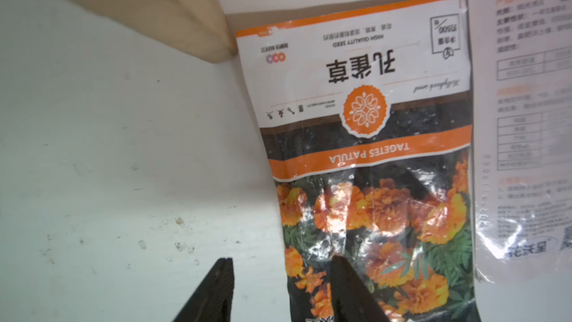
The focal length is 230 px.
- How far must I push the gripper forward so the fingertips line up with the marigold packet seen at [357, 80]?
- Roughly 5.0 cm.
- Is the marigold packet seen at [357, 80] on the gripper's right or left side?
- Right.
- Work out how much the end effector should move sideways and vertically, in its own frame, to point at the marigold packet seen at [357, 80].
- Right by 3.7 cm and up by 6.2 cm.
